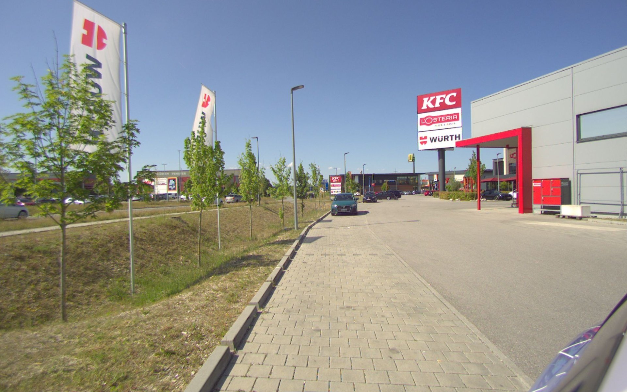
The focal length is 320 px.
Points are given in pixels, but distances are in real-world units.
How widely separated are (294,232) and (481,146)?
1458 centimetres

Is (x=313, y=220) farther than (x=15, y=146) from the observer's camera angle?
Yes

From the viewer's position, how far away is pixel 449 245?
8.70m

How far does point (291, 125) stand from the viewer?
14.0 meters

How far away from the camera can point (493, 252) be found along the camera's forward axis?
7.58 meters

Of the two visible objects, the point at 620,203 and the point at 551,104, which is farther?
the point at 551,104

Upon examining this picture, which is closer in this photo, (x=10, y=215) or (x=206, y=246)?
(x=206, y=246)

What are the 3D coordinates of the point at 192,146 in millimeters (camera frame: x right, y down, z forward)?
(-4797, -1824, 13298)

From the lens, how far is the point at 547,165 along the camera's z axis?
16145mm

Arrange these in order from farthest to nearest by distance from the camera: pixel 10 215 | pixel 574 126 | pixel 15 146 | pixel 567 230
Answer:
pixel 10 215 > pixel 574 126 > pixel 567 230 > pixel 15 146

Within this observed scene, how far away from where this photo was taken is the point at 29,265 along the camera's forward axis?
8.54m

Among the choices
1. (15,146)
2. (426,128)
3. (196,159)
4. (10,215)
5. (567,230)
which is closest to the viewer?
(15,146)

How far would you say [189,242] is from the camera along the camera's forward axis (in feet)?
51.5

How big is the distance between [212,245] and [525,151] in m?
17.0

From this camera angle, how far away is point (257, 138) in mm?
34500

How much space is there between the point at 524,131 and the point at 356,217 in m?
9.70

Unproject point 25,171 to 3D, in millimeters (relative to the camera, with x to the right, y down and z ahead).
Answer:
(-5526, -385, 6308)

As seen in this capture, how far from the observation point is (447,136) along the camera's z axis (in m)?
60.9

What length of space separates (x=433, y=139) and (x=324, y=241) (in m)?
58.1

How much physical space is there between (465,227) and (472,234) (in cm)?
193

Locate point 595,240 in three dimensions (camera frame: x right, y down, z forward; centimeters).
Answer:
(736, 121, 834)

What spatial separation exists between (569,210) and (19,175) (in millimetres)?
18276

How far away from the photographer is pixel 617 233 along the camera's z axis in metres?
9.43
